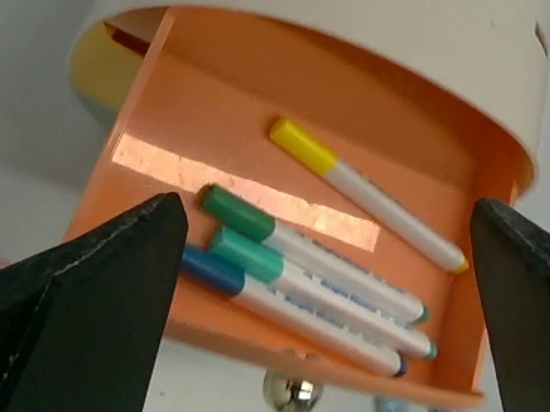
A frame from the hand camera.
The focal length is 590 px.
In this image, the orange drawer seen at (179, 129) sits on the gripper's left.
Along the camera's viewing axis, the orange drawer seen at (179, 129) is 23.4 centimetres out.
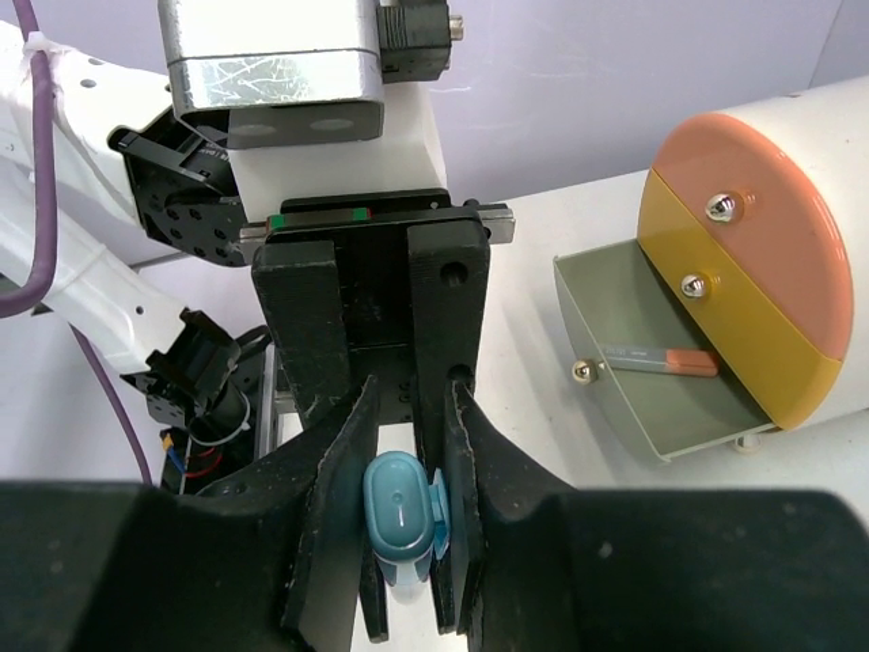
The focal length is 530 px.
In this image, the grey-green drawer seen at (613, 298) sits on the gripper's right.
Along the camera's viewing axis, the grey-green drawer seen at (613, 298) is 51.7 centimetres out.
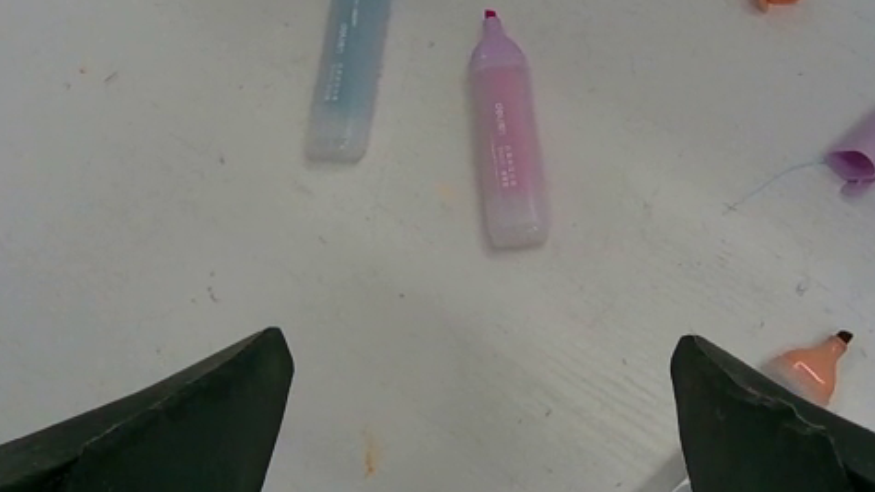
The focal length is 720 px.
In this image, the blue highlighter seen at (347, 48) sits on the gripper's left.
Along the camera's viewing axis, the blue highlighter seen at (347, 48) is 29.6 centimetres out.
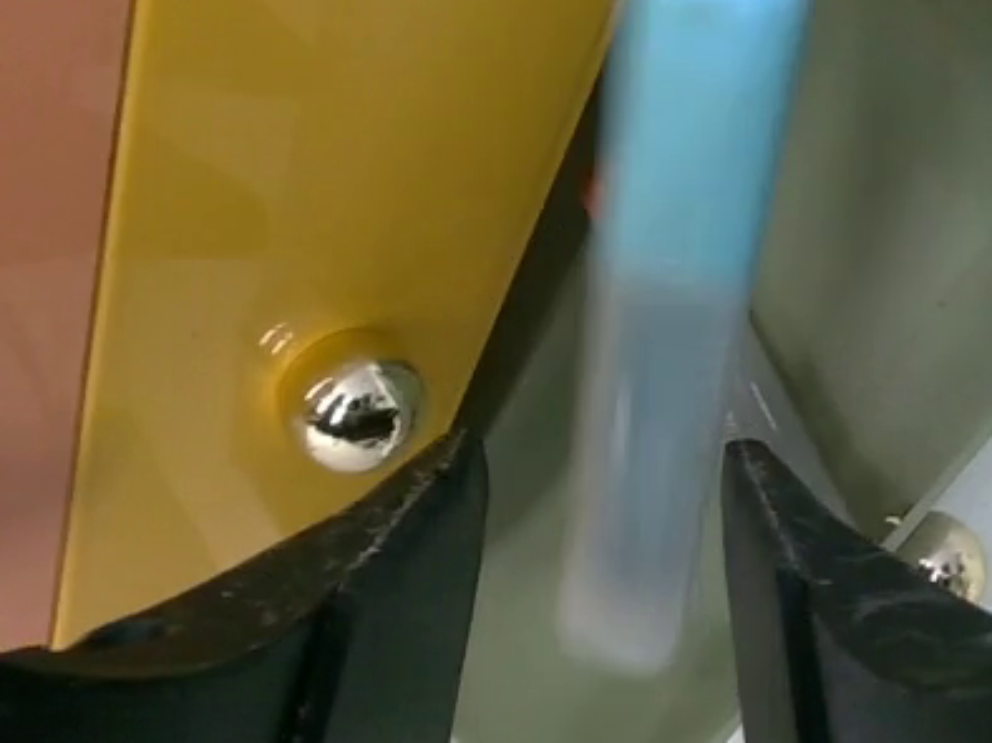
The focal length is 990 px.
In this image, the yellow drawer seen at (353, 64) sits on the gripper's left.
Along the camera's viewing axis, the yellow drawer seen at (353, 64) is 12.7 centimetres out.
